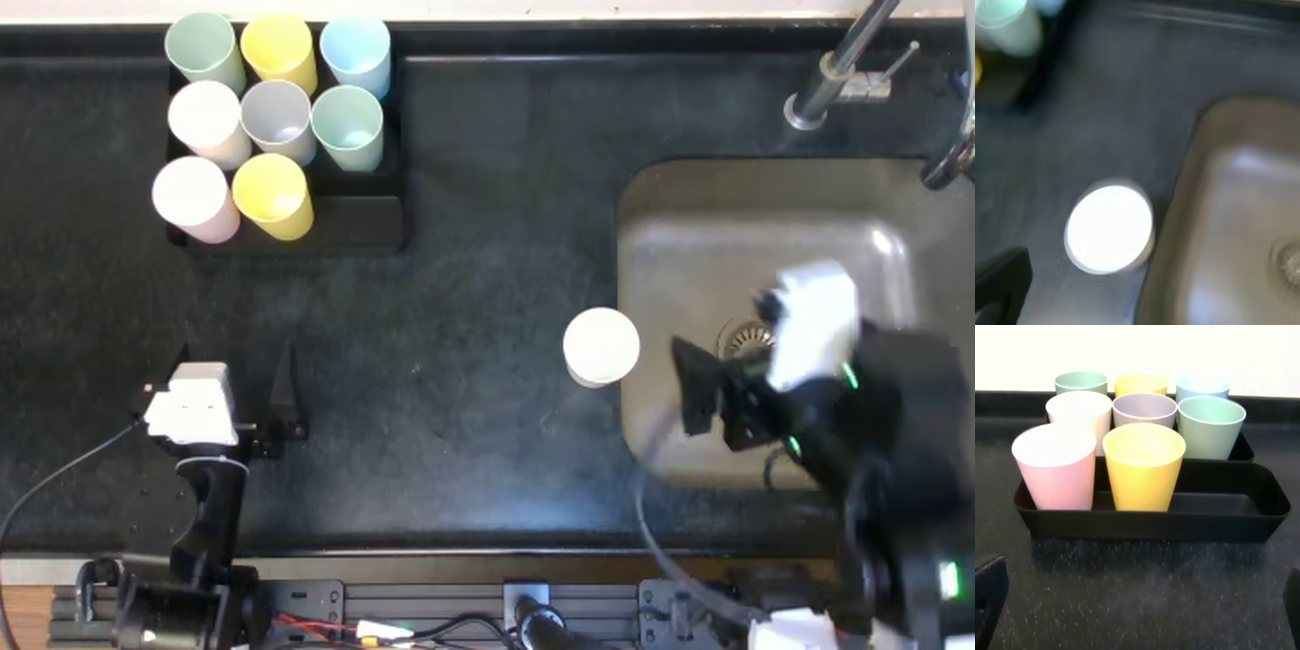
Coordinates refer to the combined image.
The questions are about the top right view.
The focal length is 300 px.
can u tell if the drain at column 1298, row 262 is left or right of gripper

right

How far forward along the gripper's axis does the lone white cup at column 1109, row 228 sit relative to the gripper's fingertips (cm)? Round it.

14

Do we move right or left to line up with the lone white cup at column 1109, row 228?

left

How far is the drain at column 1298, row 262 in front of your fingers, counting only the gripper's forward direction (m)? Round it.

0.16

